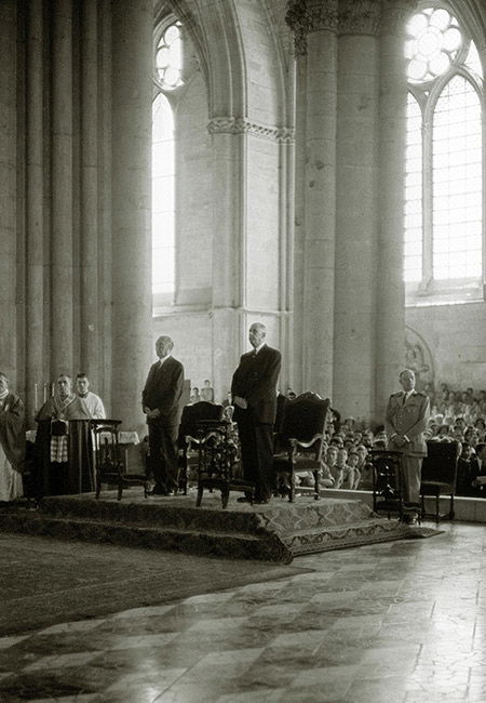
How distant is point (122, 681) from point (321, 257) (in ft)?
38.4

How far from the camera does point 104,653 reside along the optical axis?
18.6ft

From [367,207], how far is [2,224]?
569cm

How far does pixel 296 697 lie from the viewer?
486cm

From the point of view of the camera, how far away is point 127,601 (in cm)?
697

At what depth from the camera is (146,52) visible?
14.9 metres

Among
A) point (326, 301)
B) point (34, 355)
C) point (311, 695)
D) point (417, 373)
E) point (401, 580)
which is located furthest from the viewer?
point (417, 373)

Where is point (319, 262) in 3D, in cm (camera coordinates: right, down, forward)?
(114, -134, 1630)

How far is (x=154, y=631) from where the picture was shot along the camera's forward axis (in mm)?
6180

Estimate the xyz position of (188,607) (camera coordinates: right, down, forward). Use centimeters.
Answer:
(-35, 162, 688)

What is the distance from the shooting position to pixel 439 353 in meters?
23.8

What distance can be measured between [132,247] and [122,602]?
8.30m

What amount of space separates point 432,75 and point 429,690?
2144 centimetres

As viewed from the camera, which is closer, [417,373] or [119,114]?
[119,114]

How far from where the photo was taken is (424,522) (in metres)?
11.8

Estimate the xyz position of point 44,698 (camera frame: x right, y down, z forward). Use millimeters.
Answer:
(-885, 1545, 4848)

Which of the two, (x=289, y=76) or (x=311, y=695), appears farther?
(x=289, y=76)

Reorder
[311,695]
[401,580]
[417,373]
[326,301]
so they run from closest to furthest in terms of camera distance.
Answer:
[311,695], [401,580], [326,301], [417,373]

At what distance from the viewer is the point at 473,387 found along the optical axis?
2334 centimetres

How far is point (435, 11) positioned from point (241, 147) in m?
5.39

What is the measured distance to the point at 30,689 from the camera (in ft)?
16.4

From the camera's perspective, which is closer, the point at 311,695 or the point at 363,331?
the point at 311,695

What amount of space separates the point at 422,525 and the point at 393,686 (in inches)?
259
